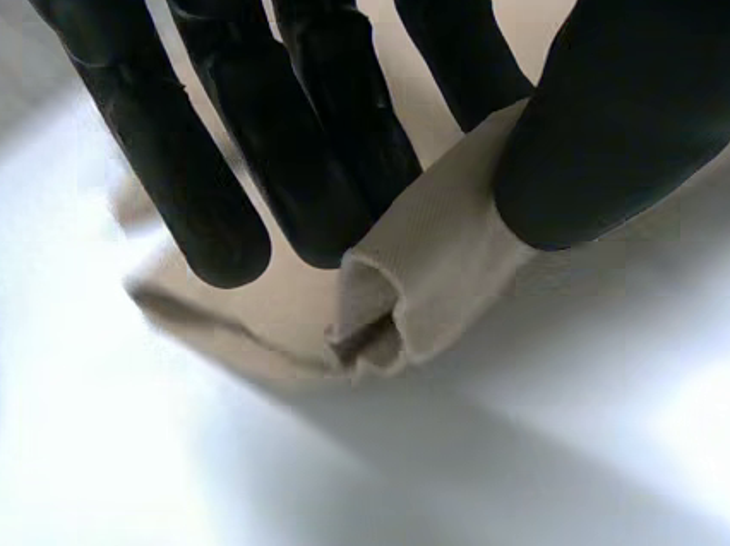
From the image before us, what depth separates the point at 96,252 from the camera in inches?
15.86

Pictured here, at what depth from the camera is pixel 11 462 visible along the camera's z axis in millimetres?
299

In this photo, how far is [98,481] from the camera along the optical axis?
271mm

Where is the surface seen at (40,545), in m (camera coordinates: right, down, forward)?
(-0.123, 0.104, 0.262)

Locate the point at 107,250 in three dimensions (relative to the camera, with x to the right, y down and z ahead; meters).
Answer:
(-0.148, -0.013, 0.398)

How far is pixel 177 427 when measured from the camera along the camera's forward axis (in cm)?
27.4

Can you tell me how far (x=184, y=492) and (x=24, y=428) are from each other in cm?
10.7

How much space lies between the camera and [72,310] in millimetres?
367

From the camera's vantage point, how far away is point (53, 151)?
0.578 m

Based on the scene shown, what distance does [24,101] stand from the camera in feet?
2.308

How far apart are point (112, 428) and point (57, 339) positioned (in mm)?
88

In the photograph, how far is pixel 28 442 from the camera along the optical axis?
305mm

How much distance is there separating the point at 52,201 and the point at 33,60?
28.4cm

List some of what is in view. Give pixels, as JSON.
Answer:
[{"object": "tan shorts", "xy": [425, 269]}]
